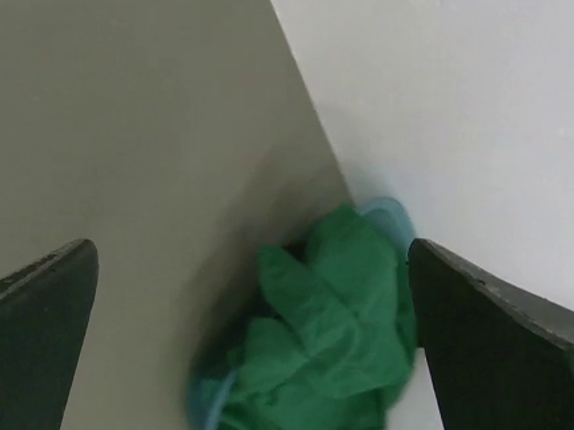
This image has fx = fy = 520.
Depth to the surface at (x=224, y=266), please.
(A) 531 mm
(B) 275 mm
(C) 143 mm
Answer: (A)
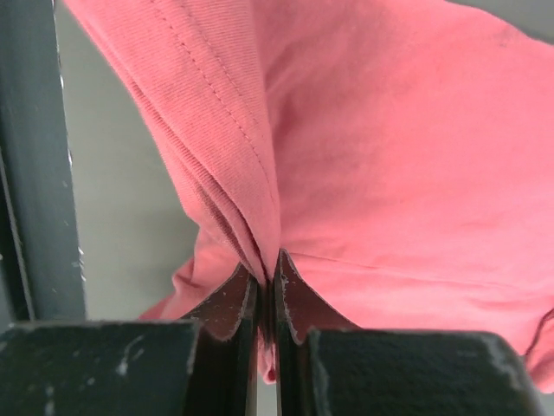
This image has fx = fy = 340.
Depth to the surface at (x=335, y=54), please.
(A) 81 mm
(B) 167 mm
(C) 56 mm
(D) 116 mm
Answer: (B)
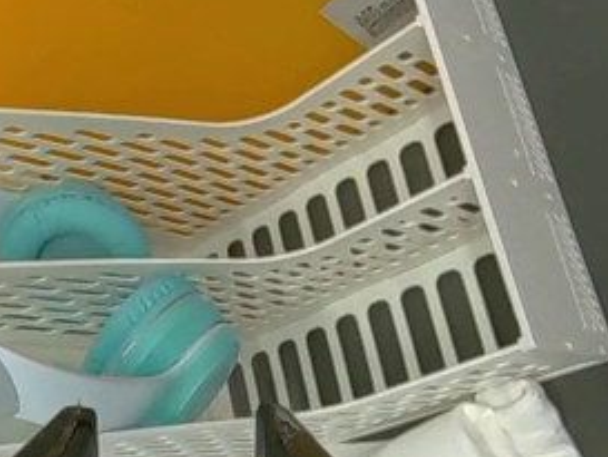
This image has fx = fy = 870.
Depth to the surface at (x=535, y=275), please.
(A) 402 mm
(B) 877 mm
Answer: (A)
